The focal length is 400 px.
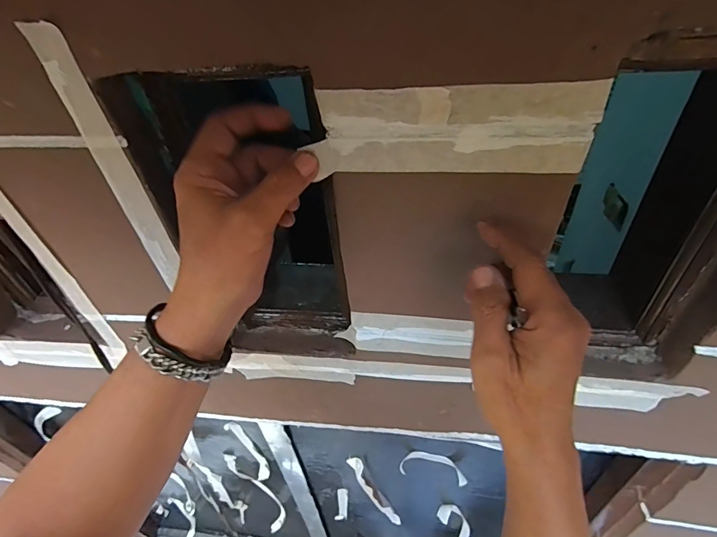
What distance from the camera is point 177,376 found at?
0.256 metres

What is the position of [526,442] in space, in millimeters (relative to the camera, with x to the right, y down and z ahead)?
(101, 104, 240)

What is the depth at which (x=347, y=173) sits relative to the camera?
0.929 ft

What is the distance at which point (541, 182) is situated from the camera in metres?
0.267

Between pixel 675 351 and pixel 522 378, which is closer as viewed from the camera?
pixel 522 378

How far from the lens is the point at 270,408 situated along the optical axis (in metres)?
0.560

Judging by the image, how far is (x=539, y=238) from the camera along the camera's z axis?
0.294 m

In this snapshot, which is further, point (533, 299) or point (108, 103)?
point (108, 103)

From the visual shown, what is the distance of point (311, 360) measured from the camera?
1.465 feet

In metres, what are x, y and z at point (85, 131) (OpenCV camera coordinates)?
(-0.190, -0.095, 0.279)

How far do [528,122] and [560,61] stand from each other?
0.035 metres

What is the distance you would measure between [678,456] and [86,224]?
2.284 ft

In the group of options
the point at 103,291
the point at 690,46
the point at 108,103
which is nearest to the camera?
the point at 690,46

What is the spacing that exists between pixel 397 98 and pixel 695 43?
0.562 feet

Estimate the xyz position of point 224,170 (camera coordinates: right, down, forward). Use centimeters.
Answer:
(-8.4, -6.2, 25.2)

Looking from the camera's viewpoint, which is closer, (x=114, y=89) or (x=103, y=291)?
(x=114, y=89)

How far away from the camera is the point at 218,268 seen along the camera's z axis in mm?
242

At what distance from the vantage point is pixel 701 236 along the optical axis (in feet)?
1.058

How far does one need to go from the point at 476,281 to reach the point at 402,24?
330 millimetres

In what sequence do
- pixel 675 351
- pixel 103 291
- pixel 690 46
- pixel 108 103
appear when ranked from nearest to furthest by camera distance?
pixel 690 46 → pixel 108 103 → pixel 675 351 → pixel 103 291

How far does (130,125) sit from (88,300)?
0.744ft

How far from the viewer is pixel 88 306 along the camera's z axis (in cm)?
43.1

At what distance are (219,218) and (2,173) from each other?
0.756 ft
